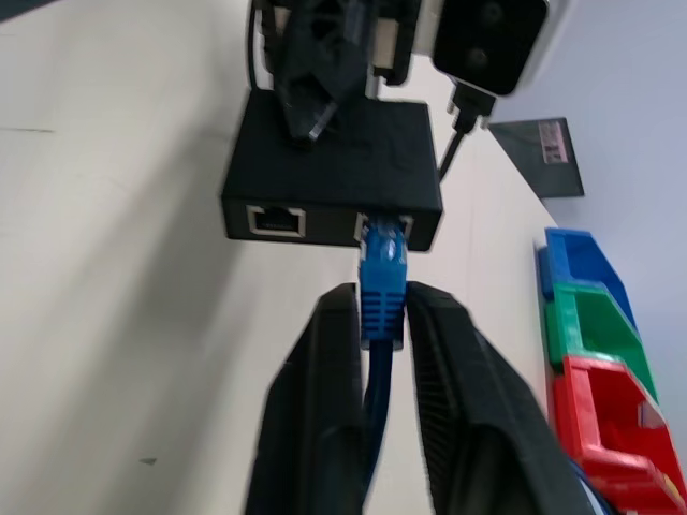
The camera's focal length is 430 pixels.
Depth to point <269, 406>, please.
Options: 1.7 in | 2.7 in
2.7 in
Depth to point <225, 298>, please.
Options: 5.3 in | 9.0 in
9.0 in
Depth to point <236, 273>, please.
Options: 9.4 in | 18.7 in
9.4 in
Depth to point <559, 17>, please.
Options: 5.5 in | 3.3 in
5.5 in
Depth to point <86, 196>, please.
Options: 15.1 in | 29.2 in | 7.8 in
7.8 in
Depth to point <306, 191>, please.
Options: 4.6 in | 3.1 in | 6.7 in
4.6 in
